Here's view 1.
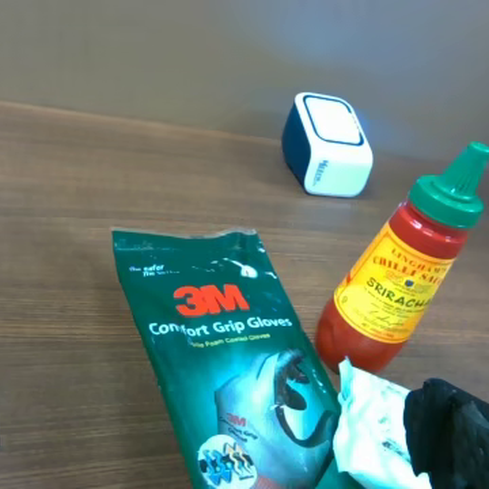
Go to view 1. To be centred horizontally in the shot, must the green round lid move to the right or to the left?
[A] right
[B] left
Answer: [B]
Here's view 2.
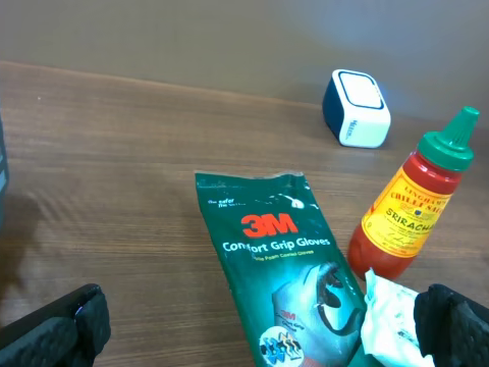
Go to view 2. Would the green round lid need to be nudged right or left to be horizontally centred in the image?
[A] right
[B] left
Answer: [B]
